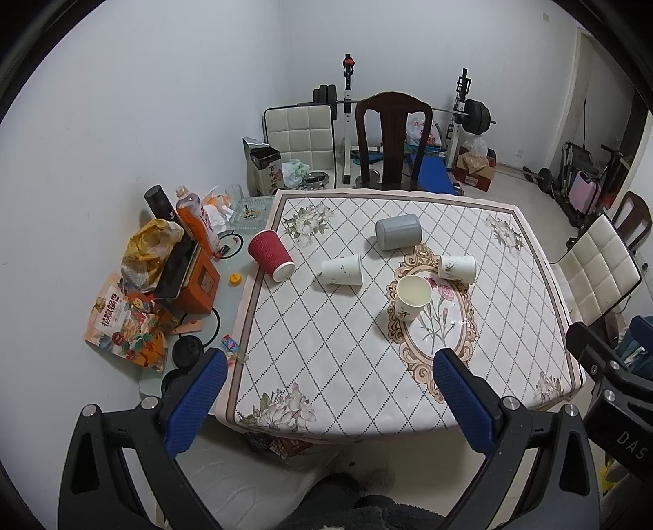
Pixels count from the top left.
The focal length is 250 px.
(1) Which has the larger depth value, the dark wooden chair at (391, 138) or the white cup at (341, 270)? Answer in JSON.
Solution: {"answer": "dark wooden chair"}
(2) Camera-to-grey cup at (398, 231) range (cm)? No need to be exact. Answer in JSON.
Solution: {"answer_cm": 58}
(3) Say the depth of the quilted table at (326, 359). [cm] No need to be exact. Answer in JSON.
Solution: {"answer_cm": 49}
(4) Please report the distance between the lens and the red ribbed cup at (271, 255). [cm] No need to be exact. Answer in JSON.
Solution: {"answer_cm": 57}
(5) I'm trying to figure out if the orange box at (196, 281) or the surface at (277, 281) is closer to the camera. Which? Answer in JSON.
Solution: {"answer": "orange box at (196, 281)"}
